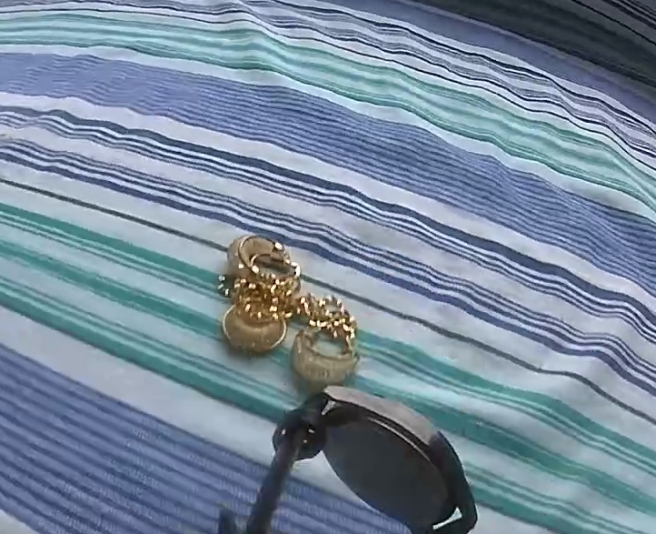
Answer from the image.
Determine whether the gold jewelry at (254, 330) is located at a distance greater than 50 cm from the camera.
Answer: Nope
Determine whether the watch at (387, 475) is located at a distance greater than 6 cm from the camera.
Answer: Yep
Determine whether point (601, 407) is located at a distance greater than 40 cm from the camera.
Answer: Nope
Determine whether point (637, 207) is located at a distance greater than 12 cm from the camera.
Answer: Yep
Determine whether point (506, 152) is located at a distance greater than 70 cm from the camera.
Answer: Nope
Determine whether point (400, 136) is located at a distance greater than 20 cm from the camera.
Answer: Yep
